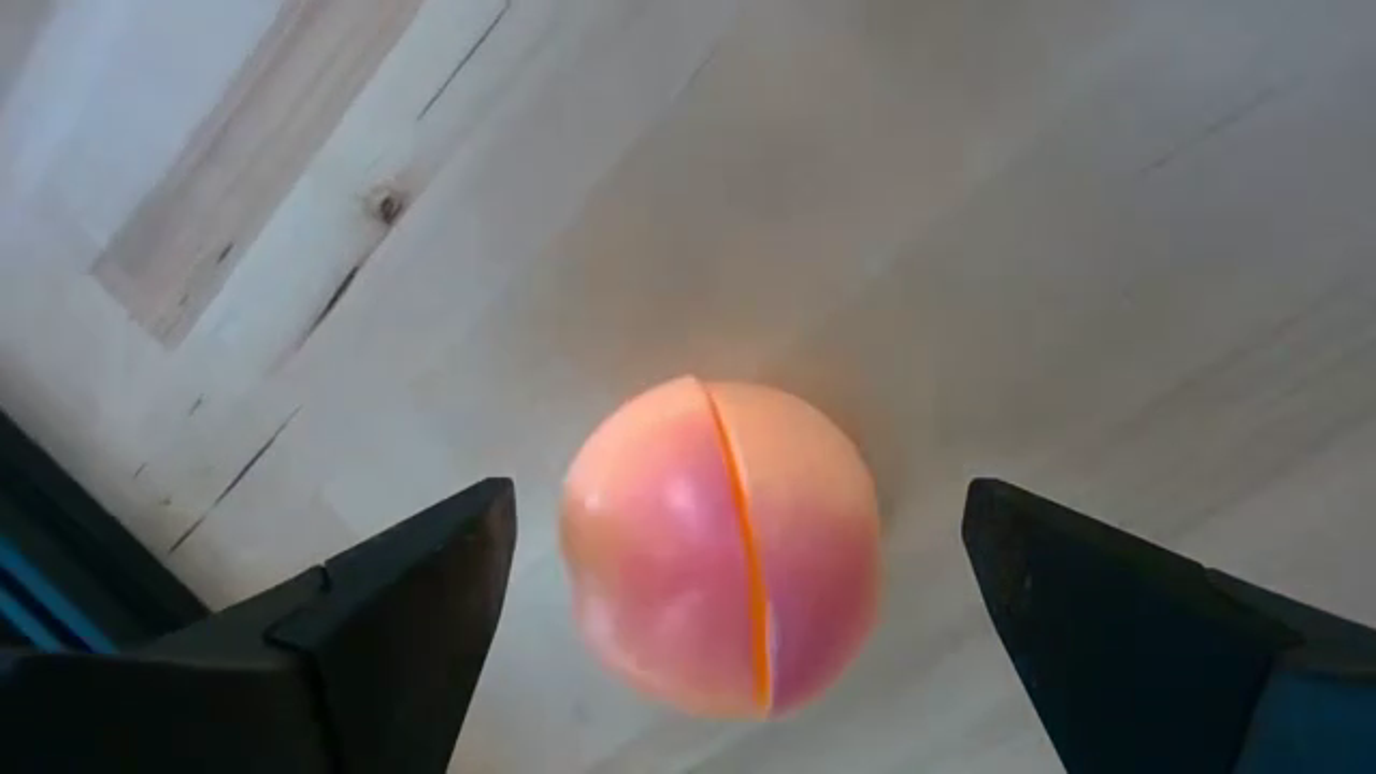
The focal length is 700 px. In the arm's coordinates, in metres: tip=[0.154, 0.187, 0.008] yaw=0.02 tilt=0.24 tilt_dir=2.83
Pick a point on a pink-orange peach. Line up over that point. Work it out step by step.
Pink-orange peach: at (721, 545)
Spot straight below the gripper: (757, 516)
Error right in the image: about -0.003 m
Error up in the image: about 0.002 m
Image right, in the arm's axes = (cos(yaw), sin(yaw)) = (cos(0.02), sin(0.02)) = (1.000, 0.020)
Image up, in the arm's axes = (-sin(yaw), cos(yaw)) = (-0.020, 1.000)
Move = error right * image right + error up * image up = -0.003 * (1.000, 0.020) + 0.002 * (-0.020, 1.000) = (-0.003, 0.002) m
Goal = tip + move = (0.154, 0.187) + (-0.003, 0.002) = (0.151, 0.189) m
Distance to move = sqrt((-0.003)^2 + 0.002^2) = 0.004 m
Lined up before moving (within 0.02 m)? 0.004 < 0.02, so yes
